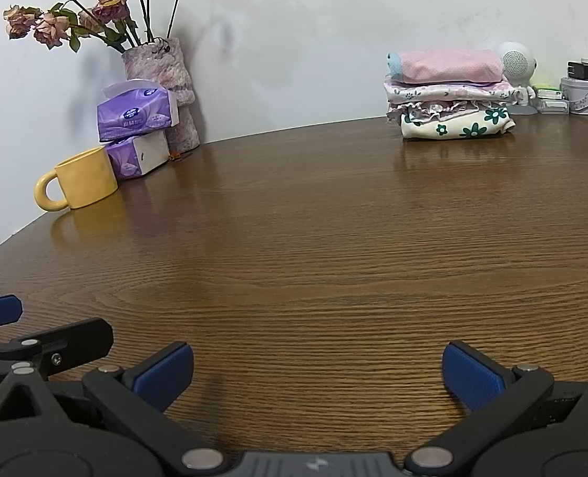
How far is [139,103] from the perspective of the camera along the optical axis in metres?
0.61

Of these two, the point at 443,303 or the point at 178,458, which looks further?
the point at 443,303

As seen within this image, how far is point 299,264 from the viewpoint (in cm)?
26.4

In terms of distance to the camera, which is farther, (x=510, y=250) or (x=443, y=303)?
(x=510, y=250)

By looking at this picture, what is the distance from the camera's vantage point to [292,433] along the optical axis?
14.4 centimetres

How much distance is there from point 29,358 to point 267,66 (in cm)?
74.4

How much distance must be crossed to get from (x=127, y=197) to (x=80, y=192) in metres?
0.09

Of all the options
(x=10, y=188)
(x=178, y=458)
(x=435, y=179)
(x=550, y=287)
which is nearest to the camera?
(x=178, y=458)

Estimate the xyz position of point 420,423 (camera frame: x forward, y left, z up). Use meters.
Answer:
(0.134, -0.048, -0.071)

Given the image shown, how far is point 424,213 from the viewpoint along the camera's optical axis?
0.973 ft

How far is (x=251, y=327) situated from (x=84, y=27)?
733 mm

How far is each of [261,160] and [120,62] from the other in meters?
0.56

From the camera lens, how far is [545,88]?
578 millimetres

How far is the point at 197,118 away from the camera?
838 millimetres

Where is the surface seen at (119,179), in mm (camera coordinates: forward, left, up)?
(653, 315, 107)

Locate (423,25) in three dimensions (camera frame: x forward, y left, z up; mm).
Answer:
(633, -238, 404)

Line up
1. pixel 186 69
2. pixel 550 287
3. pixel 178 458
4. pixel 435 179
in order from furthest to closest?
pixel 186 69
pixel 435 179
pixel 550 287
pixel 178 458

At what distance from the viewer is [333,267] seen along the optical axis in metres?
0.25

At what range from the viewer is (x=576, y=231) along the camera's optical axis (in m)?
0.23

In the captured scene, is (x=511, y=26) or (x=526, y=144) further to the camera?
(x=511, y=26)

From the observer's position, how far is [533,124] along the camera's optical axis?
50.7 cm

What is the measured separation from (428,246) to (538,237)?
7.9cm

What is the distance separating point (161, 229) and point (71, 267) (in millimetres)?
103
